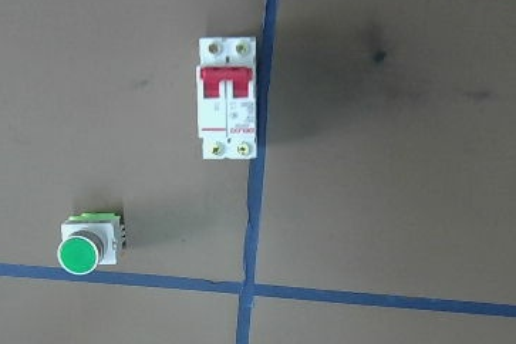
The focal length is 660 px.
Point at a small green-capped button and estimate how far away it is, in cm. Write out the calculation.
Pixel: (86, 245)
Edge pixels: (58, 250), (98, 260)
Span in pixels = √((98 − 58)² + (260 − 250)²) = 41 px
True span ≈ 2.7 cm
Distance from the camera = focal length × true span ÷ span in pixels = 660 × 2.7 ÷ 41 = 43.5 cm
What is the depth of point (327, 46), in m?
0.45
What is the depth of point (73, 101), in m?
0.46
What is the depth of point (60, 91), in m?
0.46
